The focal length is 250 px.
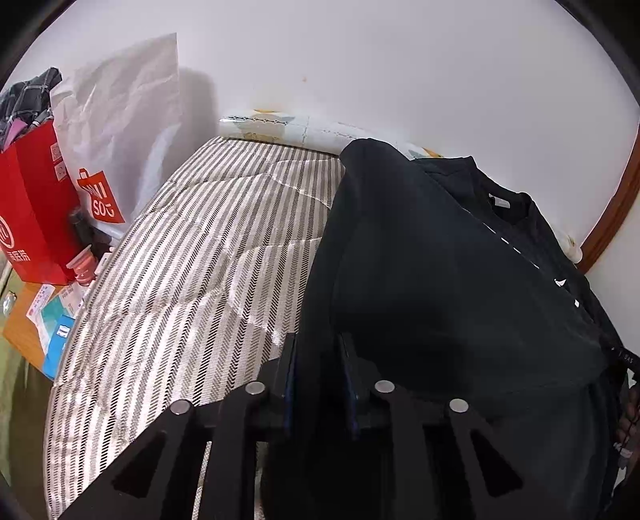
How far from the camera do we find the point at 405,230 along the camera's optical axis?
0.182 m

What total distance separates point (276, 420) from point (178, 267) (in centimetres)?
12.8

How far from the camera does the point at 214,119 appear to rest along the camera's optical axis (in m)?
0.300

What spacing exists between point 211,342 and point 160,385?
3.9cm

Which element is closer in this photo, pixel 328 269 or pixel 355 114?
pixel 328 269

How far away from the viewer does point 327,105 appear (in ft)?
0.948

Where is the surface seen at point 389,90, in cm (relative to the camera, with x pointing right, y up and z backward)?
(10.4, 26.5, -26.4)

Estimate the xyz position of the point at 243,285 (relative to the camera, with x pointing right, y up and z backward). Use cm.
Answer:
(-4.7, -0.5, -15.5)

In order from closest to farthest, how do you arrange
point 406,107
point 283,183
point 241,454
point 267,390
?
point 241,454 < point 267,390 < point 283,183 < point 406,107

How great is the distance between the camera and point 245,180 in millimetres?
232

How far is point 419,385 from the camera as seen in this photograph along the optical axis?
11.8 cm

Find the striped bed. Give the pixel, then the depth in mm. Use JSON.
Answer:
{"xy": [192, 264], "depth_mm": 156}

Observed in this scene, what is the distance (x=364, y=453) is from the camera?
0.310 ft

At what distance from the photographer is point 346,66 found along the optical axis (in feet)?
0.799

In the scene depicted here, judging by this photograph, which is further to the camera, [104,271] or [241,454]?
[104,271]

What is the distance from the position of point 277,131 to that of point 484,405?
35.5cm

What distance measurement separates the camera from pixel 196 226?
180mm

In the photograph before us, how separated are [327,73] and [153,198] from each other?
0.898 feet
